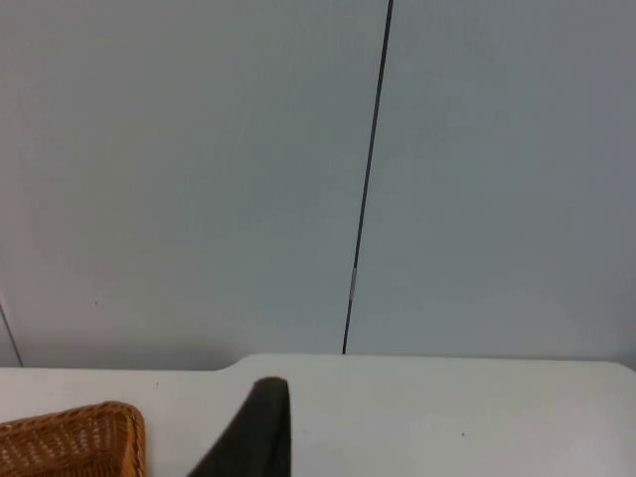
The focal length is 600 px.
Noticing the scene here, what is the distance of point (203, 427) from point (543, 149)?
0.454 meters

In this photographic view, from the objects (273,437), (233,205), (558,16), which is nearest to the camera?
(273,437)

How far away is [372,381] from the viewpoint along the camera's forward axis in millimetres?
731

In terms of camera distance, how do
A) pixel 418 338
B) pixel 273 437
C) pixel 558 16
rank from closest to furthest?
pixel 273 437, pixel 558 16, pixel 418 338

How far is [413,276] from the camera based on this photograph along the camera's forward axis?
678 millimetres

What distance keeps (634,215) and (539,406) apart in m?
0.244

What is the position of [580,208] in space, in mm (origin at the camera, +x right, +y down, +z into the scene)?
(268, -49, 621)

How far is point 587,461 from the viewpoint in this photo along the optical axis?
660mm

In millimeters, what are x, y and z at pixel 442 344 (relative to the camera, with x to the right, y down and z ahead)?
(156, 110, 753)

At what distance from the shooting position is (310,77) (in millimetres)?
522

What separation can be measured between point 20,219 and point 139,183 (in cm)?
13.2

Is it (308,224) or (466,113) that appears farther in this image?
(308,224)

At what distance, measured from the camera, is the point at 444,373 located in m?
0.749

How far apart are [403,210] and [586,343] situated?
1.058 ft

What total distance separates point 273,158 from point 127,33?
0.534 feet

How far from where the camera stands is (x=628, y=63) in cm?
52.4

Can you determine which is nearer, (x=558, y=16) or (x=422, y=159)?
(x=558, y=16)

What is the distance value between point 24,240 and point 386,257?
0.379 meters

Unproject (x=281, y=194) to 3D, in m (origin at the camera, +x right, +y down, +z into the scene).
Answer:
(-0.035, -0.061, 0.599)

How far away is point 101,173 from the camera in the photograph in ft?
1.905

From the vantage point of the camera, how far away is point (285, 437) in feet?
0.312

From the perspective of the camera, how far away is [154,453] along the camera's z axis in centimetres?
63.9

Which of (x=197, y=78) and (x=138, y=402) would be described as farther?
(x=138, y=402)
